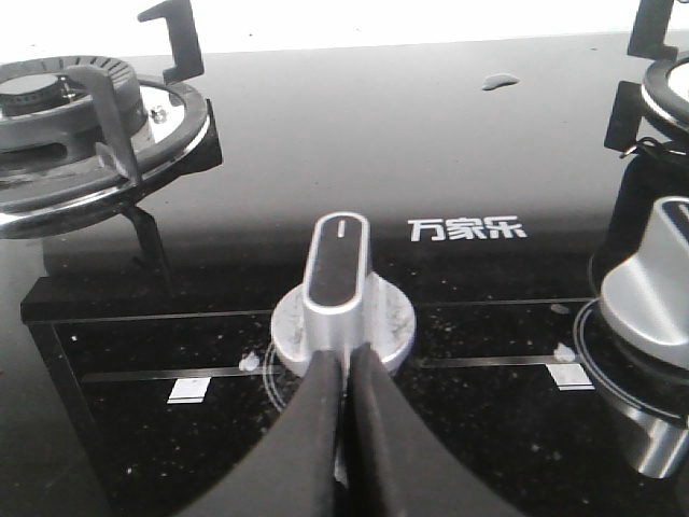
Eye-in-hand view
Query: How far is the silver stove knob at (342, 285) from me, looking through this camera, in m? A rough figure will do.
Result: 0.13 meters
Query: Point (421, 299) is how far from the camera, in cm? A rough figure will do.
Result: 19 centimeters
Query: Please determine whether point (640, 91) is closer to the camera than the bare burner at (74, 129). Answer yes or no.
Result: No
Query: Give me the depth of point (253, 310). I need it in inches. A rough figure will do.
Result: 8 inches
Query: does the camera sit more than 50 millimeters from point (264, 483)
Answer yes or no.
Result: Yes
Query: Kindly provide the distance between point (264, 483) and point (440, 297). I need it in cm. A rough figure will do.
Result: 13 centimeters
